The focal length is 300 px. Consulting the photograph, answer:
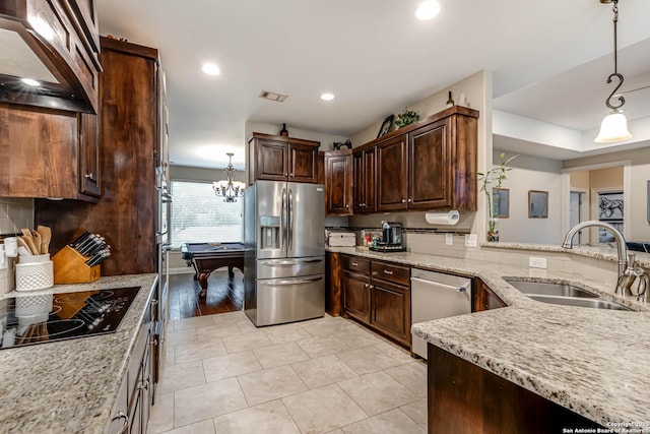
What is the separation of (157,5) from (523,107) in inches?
169

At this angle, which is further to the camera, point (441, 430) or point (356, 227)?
point (356, 227)

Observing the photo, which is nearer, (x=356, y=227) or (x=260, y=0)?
(x=260, y=0)

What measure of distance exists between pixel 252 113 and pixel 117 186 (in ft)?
7.57

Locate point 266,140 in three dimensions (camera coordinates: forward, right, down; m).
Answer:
(3.86, -0.76, -1.00)

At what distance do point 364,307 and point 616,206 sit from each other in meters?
6.76

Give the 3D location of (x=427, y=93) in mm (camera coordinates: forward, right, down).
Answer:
(3299, 1140, -1384)

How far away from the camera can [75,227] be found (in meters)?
1.94

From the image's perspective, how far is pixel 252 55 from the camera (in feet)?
8.46

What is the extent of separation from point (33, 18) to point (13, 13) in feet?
0.15

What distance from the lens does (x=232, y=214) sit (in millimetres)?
8180

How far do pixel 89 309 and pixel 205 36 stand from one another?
2.08m

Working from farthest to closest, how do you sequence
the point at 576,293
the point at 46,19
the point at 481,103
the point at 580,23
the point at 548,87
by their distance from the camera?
the point at 548,87 > the point at 481,103 > the point at 580,23 > the point at 576,293 > the point at 46,19

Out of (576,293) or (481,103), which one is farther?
(481,103)

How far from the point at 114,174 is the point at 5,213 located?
0.60 m

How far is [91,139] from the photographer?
1710mm

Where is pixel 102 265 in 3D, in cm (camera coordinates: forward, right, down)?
(201, -151, 33)

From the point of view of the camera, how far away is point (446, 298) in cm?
241

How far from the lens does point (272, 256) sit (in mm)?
3598

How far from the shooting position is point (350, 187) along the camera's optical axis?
426 cm

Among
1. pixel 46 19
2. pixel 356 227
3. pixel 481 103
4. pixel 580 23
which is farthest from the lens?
pixel 356 227

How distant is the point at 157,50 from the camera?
2277 mm

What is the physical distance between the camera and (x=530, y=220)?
214 inches
